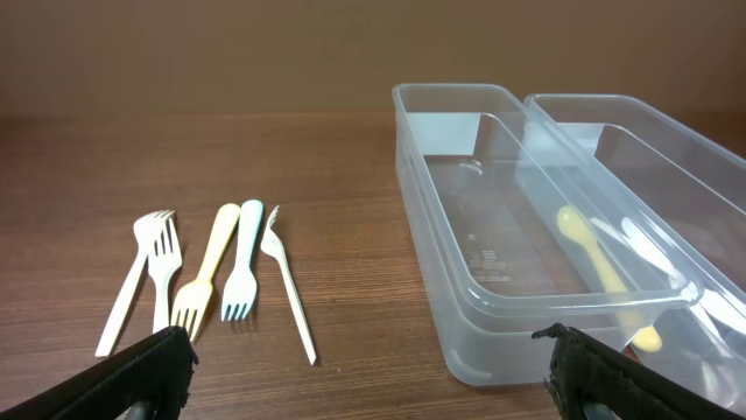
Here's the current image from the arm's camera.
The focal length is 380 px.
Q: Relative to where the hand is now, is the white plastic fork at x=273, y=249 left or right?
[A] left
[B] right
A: A
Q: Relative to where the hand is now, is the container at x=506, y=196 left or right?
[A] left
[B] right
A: B
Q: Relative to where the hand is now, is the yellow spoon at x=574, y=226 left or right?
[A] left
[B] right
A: B
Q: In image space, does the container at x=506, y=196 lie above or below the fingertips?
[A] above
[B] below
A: A
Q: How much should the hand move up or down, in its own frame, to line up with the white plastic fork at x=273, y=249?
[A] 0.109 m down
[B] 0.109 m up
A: A
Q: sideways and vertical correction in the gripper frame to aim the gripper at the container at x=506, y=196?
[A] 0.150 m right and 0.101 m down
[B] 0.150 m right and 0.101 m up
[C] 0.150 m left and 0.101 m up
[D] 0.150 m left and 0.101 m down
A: A
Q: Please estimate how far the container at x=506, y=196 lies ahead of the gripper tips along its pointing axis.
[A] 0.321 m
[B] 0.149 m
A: A
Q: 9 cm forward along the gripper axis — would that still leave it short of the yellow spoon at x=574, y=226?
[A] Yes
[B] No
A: A
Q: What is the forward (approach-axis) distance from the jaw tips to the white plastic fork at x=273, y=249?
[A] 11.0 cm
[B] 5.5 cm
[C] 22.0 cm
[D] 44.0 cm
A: C
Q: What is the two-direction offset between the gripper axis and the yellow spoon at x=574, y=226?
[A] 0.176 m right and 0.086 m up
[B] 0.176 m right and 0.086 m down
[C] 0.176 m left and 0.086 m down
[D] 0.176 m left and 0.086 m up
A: B
